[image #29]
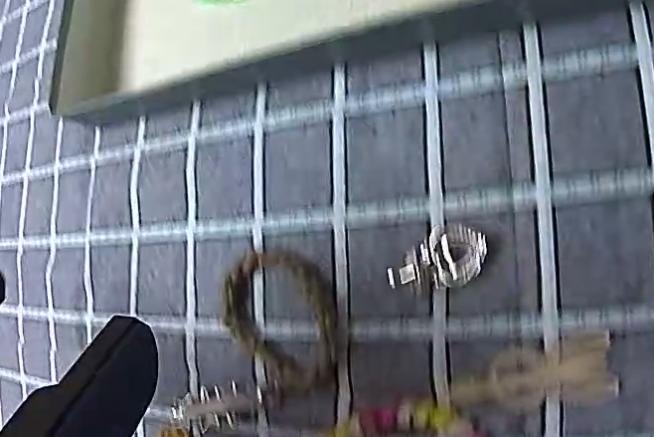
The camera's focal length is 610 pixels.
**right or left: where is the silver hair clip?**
right

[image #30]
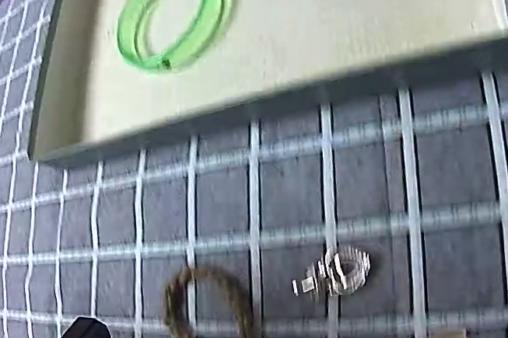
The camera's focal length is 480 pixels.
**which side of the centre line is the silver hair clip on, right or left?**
right

